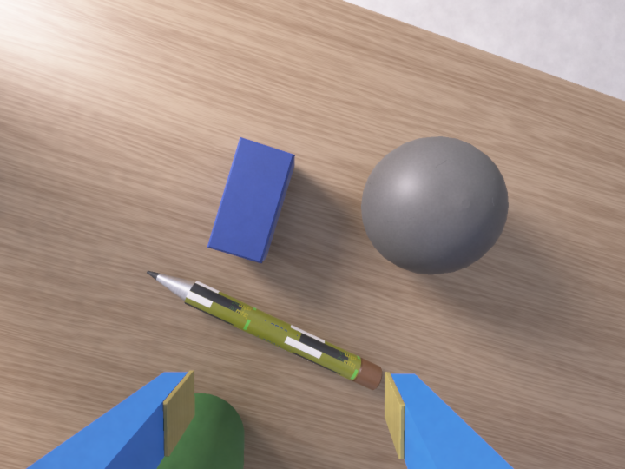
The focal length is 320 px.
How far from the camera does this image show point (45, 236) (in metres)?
0.18

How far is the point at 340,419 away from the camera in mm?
194

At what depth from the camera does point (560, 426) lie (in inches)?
7.99

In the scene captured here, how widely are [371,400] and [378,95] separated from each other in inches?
7.27

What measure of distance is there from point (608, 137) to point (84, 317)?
1.091 ft

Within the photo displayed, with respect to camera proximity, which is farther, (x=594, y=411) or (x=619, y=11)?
(x=619, y=11)

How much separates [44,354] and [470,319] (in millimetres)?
253

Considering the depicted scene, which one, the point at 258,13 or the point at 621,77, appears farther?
the point at 621,77

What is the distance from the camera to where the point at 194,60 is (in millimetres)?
178

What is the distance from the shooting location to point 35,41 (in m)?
0.17

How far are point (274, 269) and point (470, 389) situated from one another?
0.471ft

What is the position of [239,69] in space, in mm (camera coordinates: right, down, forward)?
(-42, -94, 180)

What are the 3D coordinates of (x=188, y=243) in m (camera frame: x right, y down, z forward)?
(-0.072, 0.005, 0.184)

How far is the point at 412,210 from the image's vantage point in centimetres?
12.8

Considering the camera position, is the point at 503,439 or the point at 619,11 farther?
the point at 619,11

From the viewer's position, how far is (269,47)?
0.18 m

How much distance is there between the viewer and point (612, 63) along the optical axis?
3.182 feet

